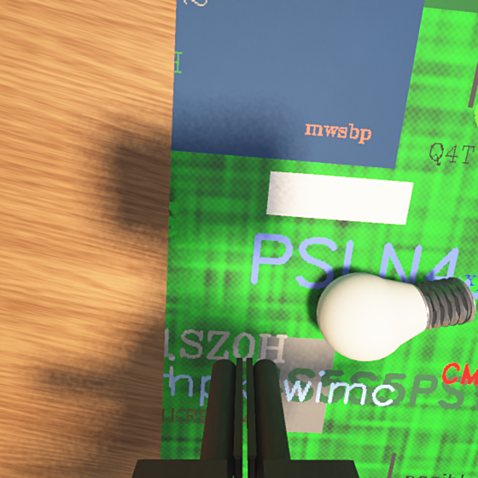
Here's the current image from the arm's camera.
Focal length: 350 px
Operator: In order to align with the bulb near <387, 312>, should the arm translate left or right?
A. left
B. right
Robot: B
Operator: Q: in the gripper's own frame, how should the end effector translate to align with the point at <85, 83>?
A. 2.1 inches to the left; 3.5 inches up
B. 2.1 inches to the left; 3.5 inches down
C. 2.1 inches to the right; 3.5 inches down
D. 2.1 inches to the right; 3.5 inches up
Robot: A
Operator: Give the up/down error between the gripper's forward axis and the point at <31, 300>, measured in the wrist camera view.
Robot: 0.4 inches up
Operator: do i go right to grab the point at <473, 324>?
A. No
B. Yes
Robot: B
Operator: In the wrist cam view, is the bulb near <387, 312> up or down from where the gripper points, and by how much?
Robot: 0.7 inches up
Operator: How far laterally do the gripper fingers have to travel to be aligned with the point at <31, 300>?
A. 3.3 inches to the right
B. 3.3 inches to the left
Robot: B
